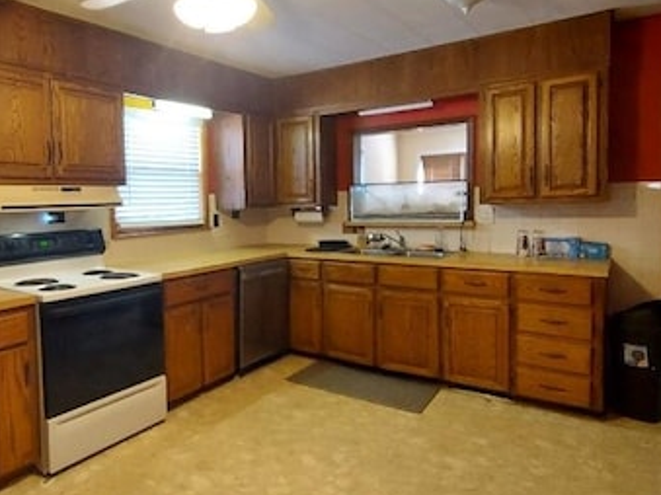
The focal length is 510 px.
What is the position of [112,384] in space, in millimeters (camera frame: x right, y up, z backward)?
(-1181, -738, -2639)

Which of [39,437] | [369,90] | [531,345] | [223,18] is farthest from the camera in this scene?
[369,90]

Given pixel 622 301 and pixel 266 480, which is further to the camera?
pixel 622 301

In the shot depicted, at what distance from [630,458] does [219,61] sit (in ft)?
11.6

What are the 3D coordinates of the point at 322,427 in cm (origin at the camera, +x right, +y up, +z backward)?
(-7, -103, -304)

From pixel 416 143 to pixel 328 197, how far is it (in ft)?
2.82

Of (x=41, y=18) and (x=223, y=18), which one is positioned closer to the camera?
(x=223, y=18)

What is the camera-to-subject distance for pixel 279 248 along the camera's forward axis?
4.57 metres

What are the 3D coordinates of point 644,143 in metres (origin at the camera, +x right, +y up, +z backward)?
(1.95, 0.68, -3.61)

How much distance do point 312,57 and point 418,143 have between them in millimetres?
1138

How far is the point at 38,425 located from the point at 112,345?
51 cm

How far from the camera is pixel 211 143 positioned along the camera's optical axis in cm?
427

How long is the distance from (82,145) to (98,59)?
545 mm

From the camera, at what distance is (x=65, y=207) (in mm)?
2692

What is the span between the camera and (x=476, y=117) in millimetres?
4081

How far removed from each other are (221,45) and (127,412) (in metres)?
2.46

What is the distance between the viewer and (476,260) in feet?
12.3

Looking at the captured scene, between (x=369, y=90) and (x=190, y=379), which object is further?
(x=369, y=90)

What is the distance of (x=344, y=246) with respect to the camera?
445 cm

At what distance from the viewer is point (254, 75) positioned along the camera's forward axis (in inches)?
168

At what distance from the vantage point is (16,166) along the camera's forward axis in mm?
2452

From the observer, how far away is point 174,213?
13.0 ft

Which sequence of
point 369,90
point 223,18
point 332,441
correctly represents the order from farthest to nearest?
1. point 369,90
2. point 332,441
3. point 223,18
